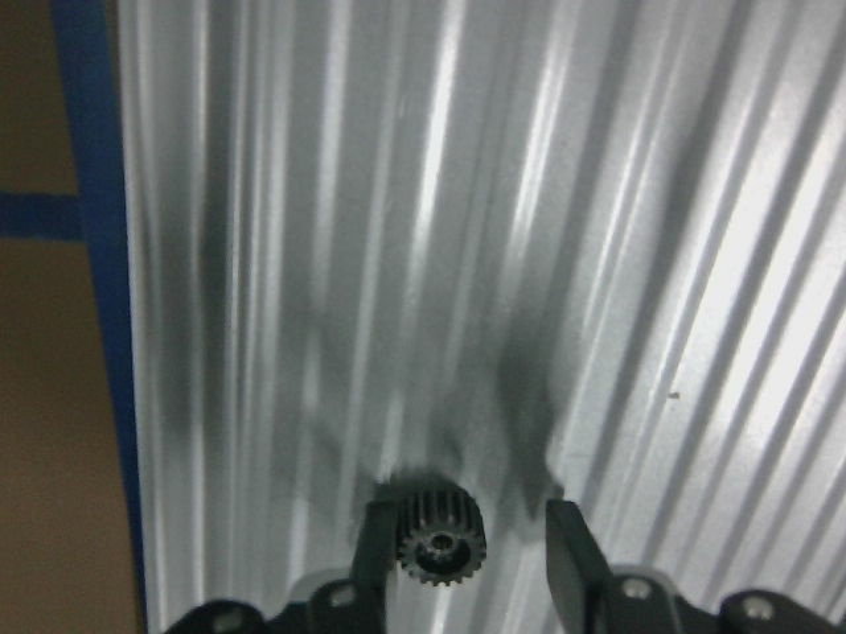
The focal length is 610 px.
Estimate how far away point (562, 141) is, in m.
0.121
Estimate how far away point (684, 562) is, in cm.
16.2
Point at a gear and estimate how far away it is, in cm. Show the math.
Location: (439, 531)
Edges: (442, 489), (442, 581)
Span in pixels = 581 - 489 = 92 px
Actual span ~ 2.1 cm
Distance = focal length * actual span / span in pixels = 610 * 2.1 / 92 = 13.9 cm
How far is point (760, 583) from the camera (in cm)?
16.5
